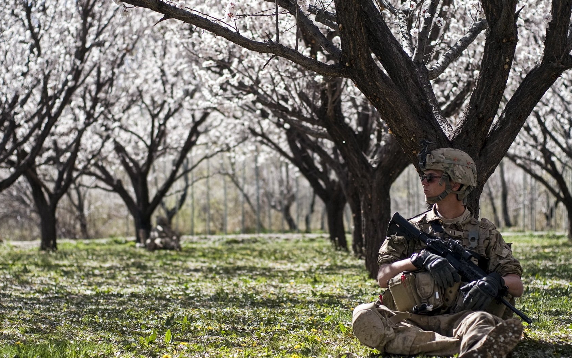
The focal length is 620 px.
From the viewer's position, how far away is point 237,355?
5.07 metres

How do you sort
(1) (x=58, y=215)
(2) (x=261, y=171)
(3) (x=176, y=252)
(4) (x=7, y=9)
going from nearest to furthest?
(4) (x=7, y=9) → (3) (x=176, y=252) → (1) (x=58, y=215) → (2) (x=261, y=171)

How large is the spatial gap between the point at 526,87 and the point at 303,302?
3941mm

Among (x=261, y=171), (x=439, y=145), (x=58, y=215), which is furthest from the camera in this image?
(x=261, y=171)

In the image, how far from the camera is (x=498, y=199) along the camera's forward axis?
2229 inches

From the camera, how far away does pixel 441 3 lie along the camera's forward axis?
10.1 m

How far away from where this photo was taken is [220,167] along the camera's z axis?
4927 centimetres

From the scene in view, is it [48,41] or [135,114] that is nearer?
[48,41]

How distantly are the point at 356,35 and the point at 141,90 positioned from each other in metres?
17.2

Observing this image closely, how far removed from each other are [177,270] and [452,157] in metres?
9.31

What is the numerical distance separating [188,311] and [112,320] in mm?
1028

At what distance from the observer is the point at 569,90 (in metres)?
16.4

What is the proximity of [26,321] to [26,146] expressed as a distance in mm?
15907

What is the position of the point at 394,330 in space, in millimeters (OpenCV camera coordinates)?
(847, 1189, 4817)

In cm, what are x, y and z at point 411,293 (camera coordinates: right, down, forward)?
(101, 92, 495)

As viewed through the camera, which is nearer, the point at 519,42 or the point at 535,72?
the point at 535,72

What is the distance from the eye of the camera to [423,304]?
4.90 meters

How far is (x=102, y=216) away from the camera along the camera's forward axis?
47822 millimetres

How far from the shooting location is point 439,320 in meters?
4.88

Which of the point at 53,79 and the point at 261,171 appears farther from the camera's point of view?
the point at 261,171

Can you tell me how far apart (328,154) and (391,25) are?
15.5ft

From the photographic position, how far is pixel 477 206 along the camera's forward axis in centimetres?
614

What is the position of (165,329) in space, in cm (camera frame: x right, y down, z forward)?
(-126, 157, 641)
